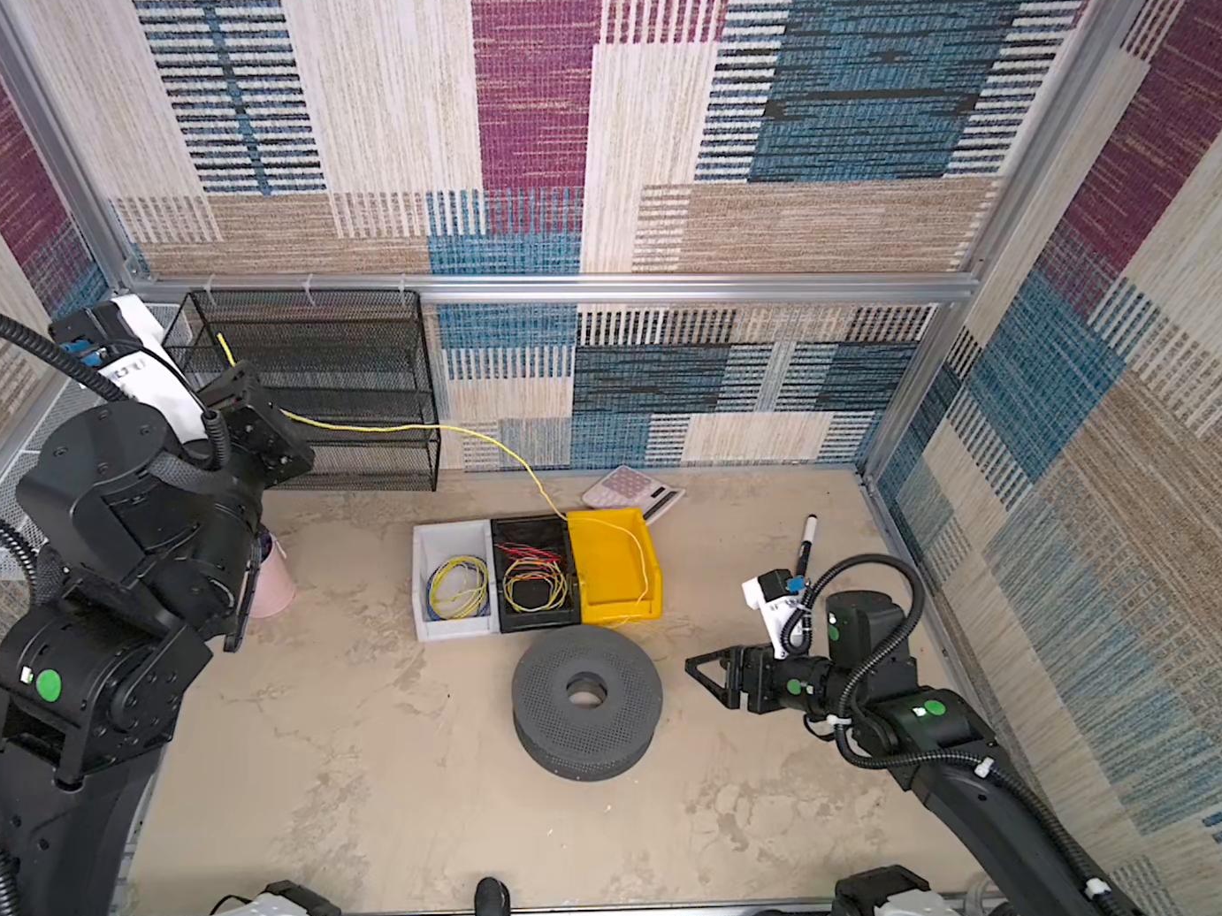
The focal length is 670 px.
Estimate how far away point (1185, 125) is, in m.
0.677
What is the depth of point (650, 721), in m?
0.906
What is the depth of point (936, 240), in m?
0.957
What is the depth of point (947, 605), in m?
1.074
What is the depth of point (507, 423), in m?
1.197
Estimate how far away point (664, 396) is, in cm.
116.3
